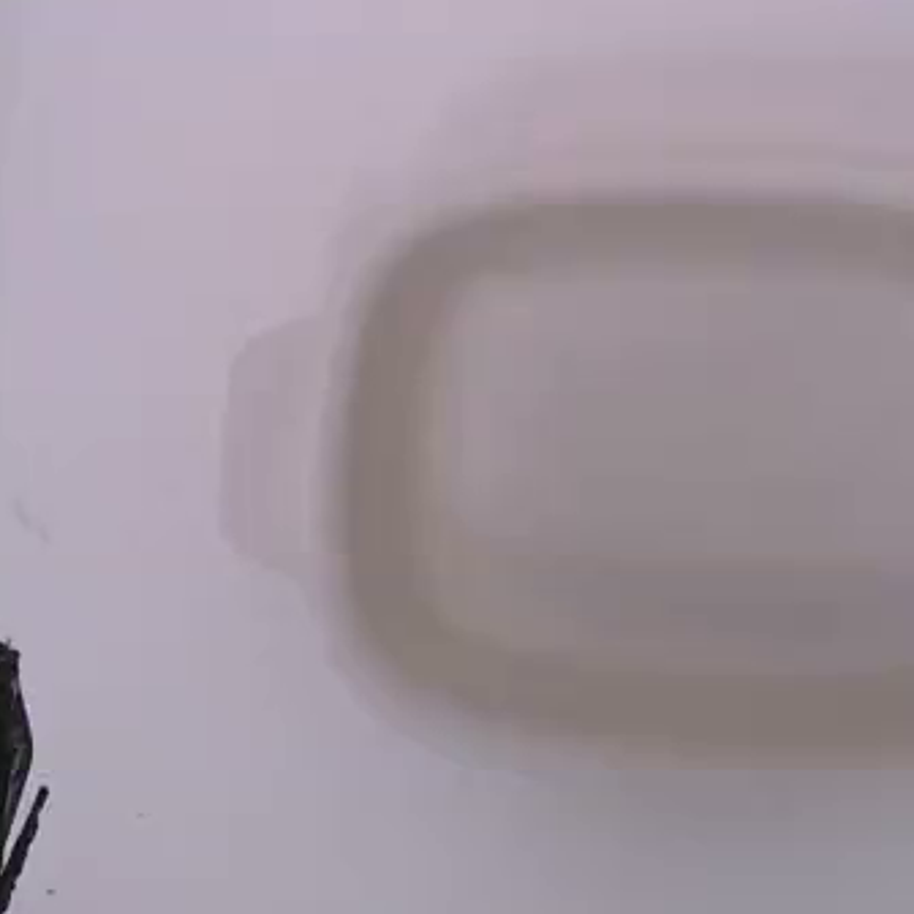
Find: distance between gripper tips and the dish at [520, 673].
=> approx. 0.206m
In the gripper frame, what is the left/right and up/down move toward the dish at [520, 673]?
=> left: 0.006m, down: 0.144m
